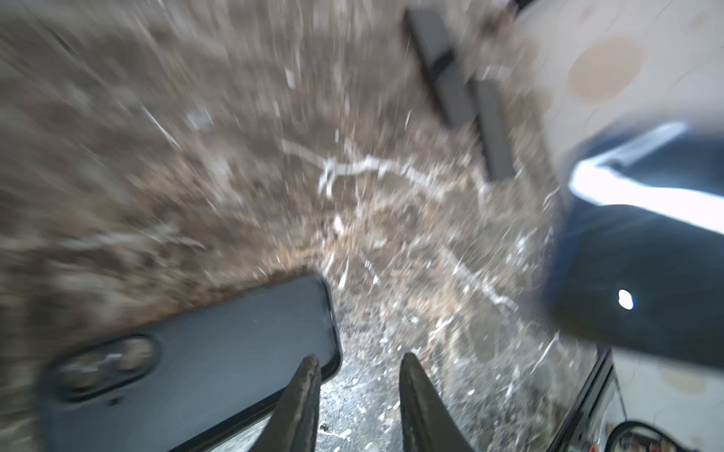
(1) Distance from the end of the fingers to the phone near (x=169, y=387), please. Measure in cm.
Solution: 12.1 centimeters
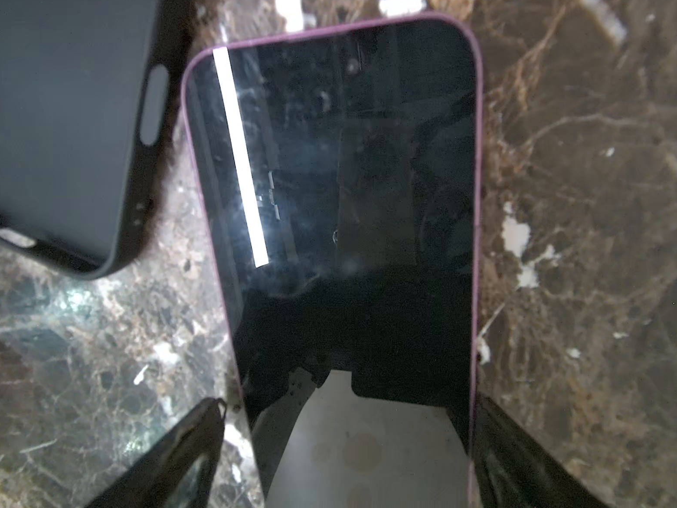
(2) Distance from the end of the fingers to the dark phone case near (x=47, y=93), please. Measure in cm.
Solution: 12.3 centimeters
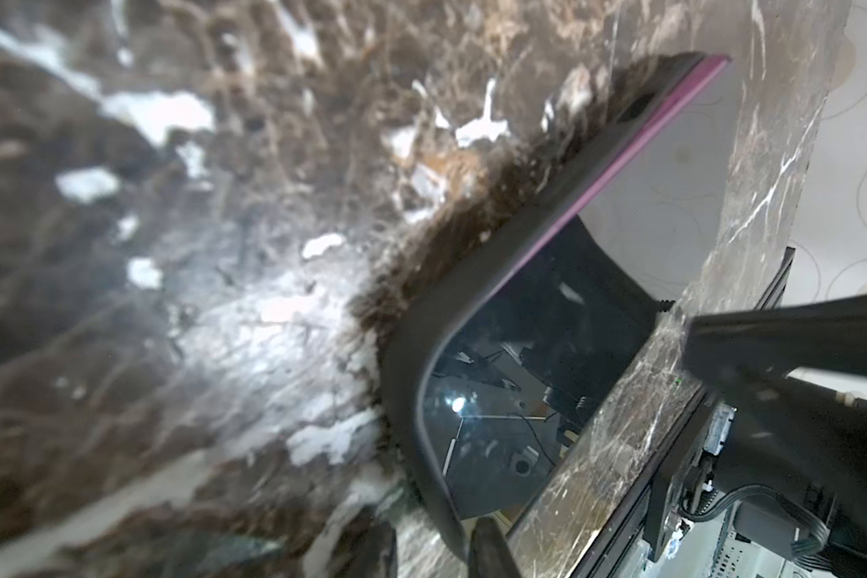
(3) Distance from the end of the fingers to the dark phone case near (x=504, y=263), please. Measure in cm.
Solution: 5.8 centimeters
